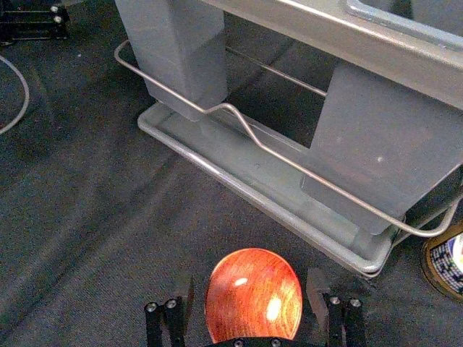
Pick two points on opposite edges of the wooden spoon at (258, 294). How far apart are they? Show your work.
True span ~ 5.8 cm
Endpoints: (206, 297), (301, 292)
Span in the image = sqrt((301 - 206)**2 + (297 - 292)**2) = 95 px
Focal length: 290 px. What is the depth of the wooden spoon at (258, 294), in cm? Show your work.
Distance = focal length * true span / span in the image = 290 * 5.8 / 95 = 17.7 cm
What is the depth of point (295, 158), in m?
0.239
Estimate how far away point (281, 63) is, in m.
0.333
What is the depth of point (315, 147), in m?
0.157
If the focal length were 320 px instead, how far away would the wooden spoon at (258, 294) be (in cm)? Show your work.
Distance = focal length * true span / span in the image = 320 * 5.8 / 95 = 19.5 cm
